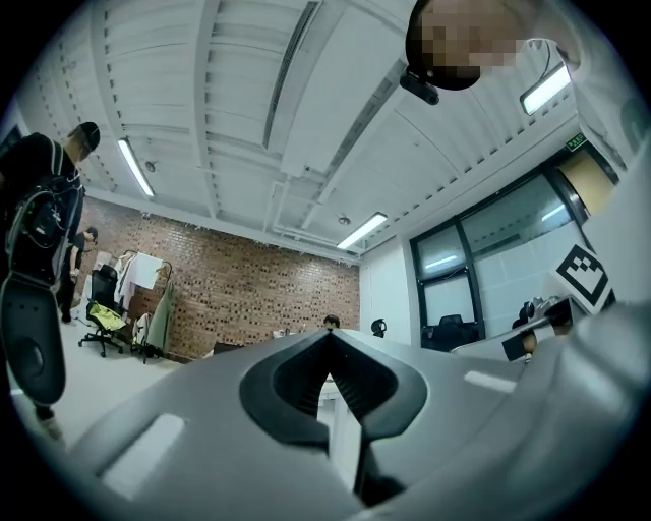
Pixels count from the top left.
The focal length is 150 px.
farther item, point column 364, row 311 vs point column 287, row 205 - point column 364, row 311
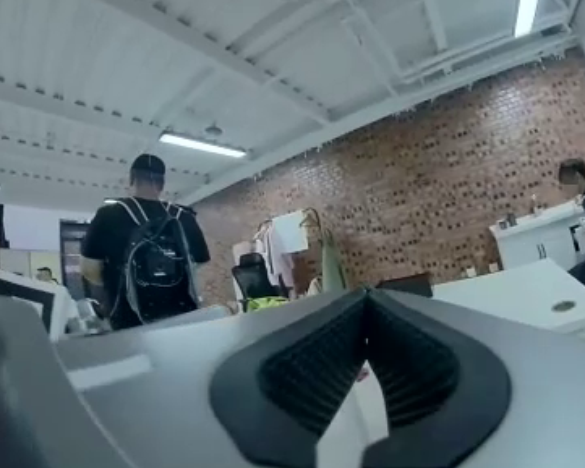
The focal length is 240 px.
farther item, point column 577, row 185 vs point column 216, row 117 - point column 216, row 117
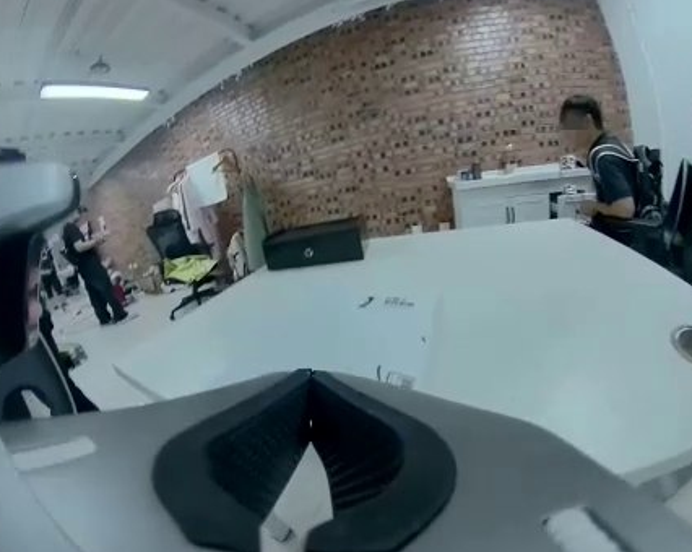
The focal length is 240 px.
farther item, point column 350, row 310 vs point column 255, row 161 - point column 255, row 161
